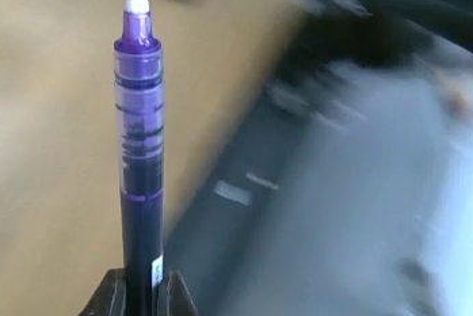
I need the distance from the fingertips to the slim purple pen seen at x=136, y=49.
A: 4.9 cm B: 10.7 cm C: 7.2 cm D: 15.9 cm
Answer:
C
